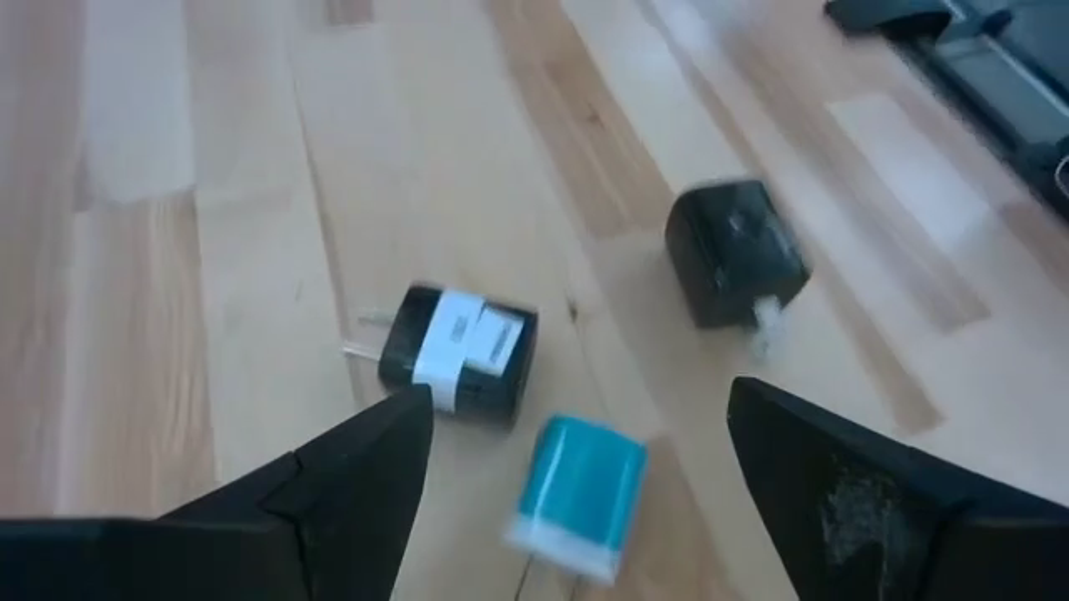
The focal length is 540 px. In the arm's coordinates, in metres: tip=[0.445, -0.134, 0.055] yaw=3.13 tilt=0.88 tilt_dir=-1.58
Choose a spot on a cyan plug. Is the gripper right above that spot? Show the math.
Cyan plug: pixel (575, 489)
Going straight down, the gripper lands at: (578, 448)
Gap right in the image ~ -0.001 m
Gap up in the image ~ -0.010 m
Image right, in the arm's axes = (cos(yaw), sin(yaw)) = (cos(3.13), sin(3.13)) = (-1.000, 0.012)
Image up, in the arm's axes = (-sin(yaw), cos(yaw)) = (-0.012, -1.000)
Move = gap right * image right + gap up * image up = -0.001 * (-1.000, 0.012) + (-0.010) * (-0.012, -1.000) = (0.001, 0.010) m
Goal = tip + move = (0.445, -0.134) + (0.001, 0.010) = (0.446, -0.124) m
Distance to move = sqrt(0.001**2 + 0.010**2) = 0.010 m
Lined up (within 0.02 m)? 0.010 < 0.02, so yes
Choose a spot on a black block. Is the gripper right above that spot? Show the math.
Black block: pixel (734, 251)
Going straight down, the gripper lands at: (578, 448)
Gap right in the image ~ 0.050 m
Gap up in the image ~ 0.060 m
Image right, in the arm's axes = (cos(yaw), sin(yaw)) = (cos(3.13), sin(3.13)) = (-1.000, 0.012)
Image up, in the arm's axes = (-sin(yaw), cos(yaw)) = (-0.012, -1.000)
Move = gap right * image right + gap up * image up = 0.050 * (-1.000, 0.012) + 0.060 * (-0.012, -1.000) = (-0.051, -0.059) m
Goal = tip + move = (0.445, -0.134) + (-0.051, -0.059) = (0.394, -0.193) m
Distance to move = sqrt((-0.051)**2 + (-0.059)**2) = 0.078 m
Lined up (within 0.02 m)? 0.078 >= 0.02, so no
